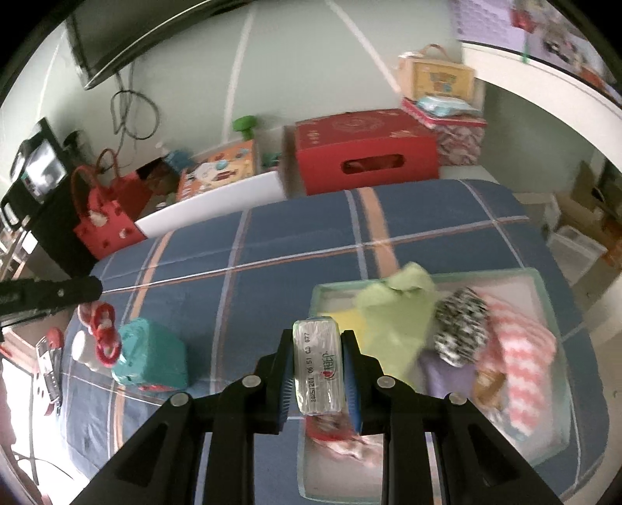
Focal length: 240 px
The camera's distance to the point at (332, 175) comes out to 494mm.
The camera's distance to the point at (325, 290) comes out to 272mm.
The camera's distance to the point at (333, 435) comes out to 177mm.
